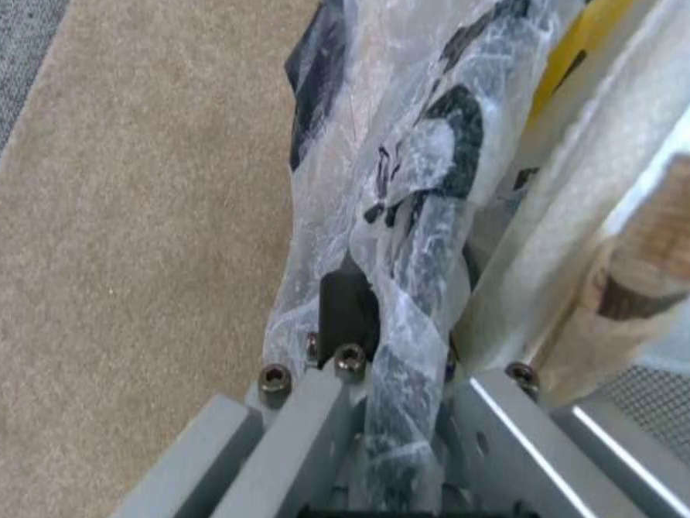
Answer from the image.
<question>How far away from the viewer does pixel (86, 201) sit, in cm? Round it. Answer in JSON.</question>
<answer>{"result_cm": 37}</answer>
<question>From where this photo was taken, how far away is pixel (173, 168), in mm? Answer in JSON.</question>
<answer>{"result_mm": 385}</answer>
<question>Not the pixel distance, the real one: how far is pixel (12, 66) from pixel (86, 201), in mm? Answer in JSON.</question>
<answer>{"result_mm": 157}</answer>
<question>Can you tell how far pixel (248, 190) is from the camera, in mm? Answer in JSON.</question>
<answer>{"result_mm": 385}</answer>
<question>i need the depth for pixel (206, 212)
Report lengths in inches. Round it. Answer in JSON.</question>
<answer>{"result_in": 15}</answer>
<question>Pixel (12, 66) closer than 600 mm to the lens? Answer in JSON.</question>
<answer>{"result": true}</answer>
